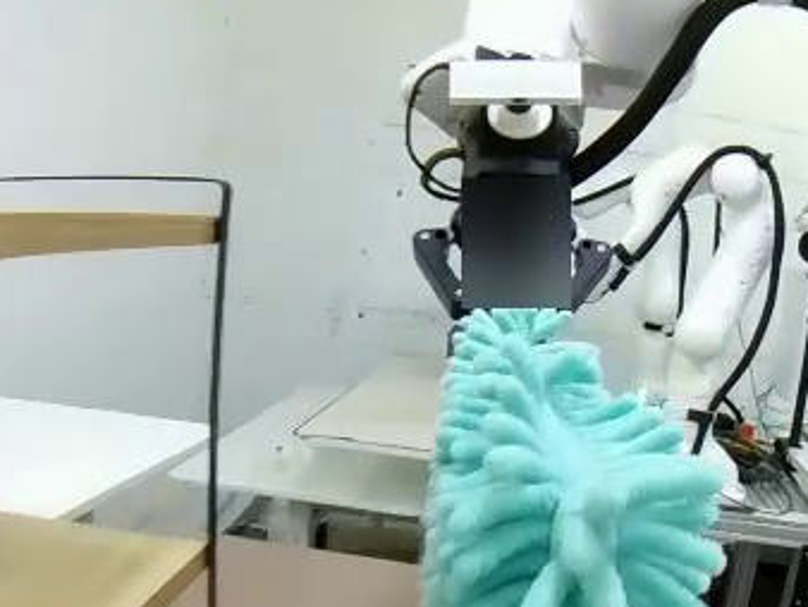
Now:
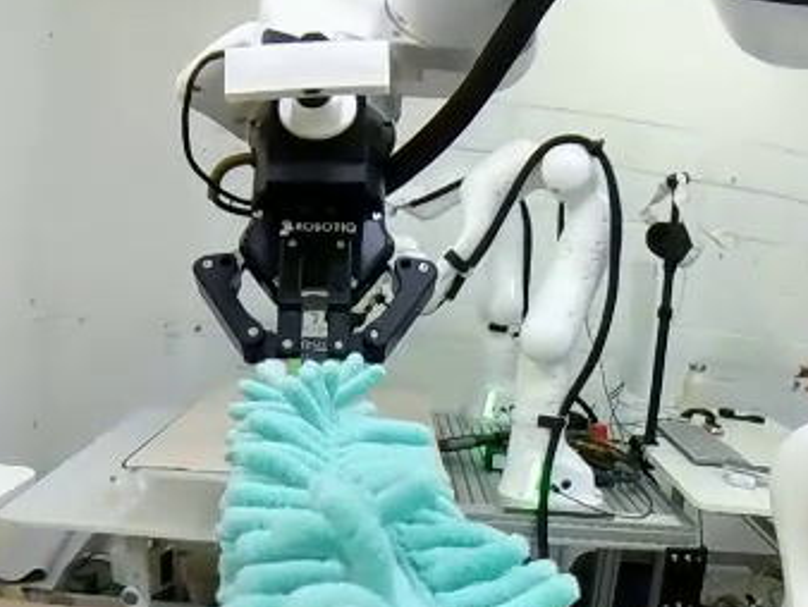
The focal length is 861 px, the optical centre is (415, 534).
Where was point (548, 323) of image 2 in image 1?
[703, 322]
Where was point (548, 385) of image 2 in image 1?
[699, 381]
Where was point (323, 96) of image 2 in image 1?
[527, 105]
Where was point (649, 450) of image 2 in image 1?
[792, 452]
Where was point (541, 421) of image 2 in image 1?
[690, 415]
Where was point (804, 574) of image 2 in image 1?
out of view
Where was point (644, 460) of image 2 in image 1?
[787, 461]
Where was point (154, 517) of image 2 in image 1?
[317, 484]
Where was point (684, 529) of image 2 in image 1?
out of view
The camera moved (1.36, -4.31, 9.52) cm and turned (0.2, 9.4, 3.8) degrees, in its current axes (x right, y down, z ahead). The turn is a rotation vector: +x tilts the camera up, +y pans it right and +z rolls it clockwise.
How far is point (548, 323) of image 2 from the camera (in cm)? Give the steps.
In image 1: (703, 322)
Lens distortion: too large to triangulate
Estimated depth ≈ 163.7 cm
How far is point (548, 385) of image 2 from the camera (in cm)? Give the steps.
In image 1: (699, 381)
Lens distortion: too large to triangulate
Estimated depth ≈ 168.3 cm
